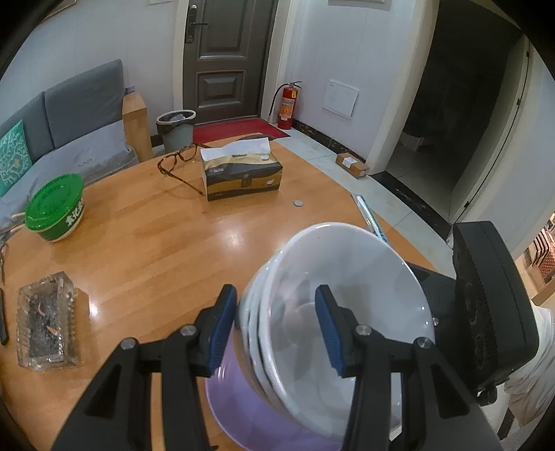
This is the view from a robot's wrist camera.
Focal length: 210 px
Camera distance of point (334, 167)? Reply in plain English.
Somewhere near 1.52 m.

Point (393, 201) vs point (267, 59), which is nearer the lens? Reply in plain English.
The nearer one is point (393, 201).

Tell me if point (399, 165) is nearer to the camera than 4 m.
yes

Say whether point (144, 196) sits closer to the lens than point (161, 86) does.
yes

Camera-to-point (142, 125) range? Reply in plain English.
The camera is 0.70 m from point (142, 125).

Length of the straight line joining point (334, 167) and point (142, 125)? Reply in plain English.
I'd say 1.31 m.

